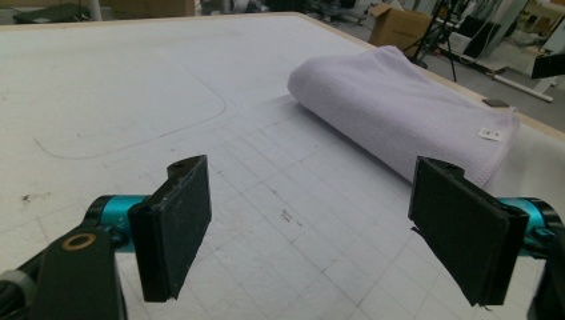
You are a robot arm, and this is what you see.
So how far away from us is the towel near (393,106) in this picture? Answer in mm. 250 millimeters
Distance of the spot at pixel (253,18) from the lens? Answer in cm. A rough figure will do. 50 centimeters
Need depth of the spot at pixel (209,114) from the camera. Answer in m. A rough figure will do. 0.25 meters
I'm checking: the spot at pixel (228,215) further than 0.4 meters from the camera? No
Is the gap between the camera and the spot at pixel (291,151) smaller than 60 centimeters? Yes
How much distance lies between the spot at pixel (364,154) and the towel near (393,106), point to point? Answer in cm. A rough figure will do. 5 centimeters
